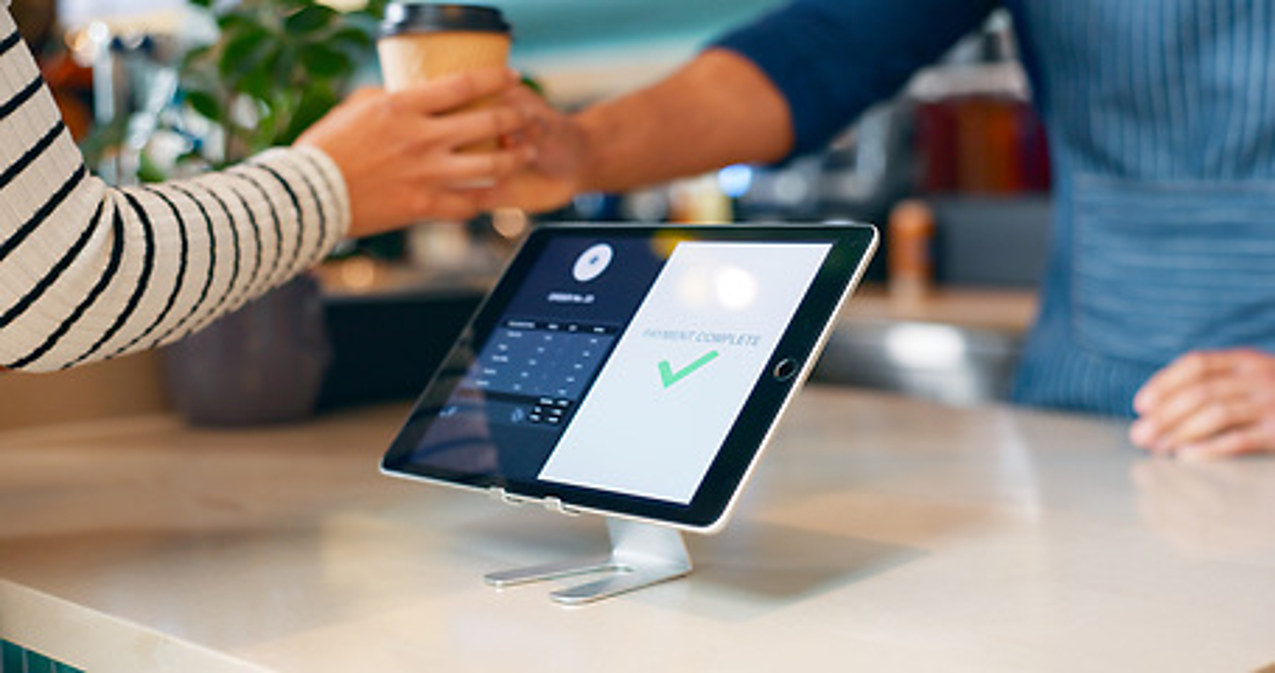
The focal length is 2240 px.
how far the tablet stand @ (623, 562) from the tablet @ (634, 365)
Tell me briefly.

Approximately 0.094 m.

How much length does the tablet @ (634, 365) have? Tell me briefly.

Somewhere around 0.250 m.

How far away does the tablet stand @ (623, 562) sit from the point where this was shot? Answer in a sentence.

Its depth is about 1.054 m.

